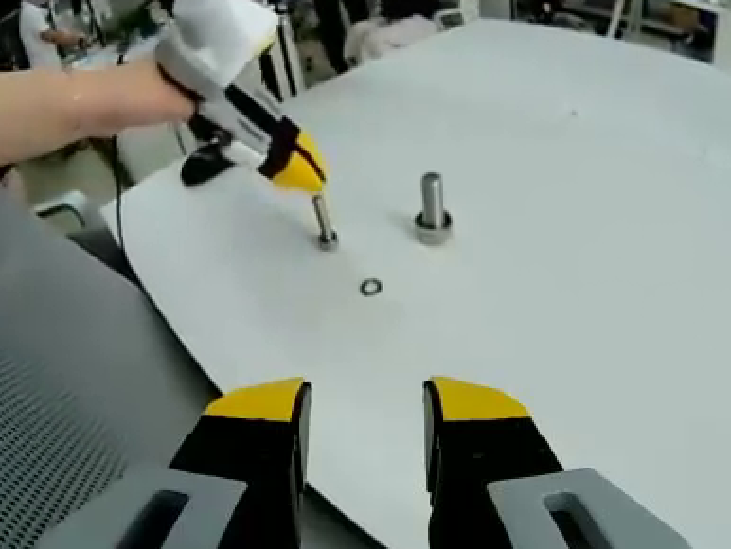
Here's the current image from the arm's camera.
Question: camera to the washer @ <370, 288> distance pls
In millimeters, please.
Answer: Approximately 362 millimeters.

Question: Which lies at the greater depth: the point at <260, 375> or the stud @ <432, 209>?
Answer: The stud @ <432, 209>, I'd say.

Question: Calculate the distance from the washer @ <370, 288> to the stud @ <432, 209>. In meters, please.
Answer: About 0.092 meters apart.

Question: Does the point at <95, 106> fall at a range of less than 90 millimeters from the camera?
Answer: No.

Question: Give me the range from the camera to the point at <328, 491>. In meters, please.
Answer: That's 0.239 meters.

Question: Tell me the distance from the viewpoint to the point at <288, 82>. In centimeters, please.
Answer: Roughly 217.5 centimeters.

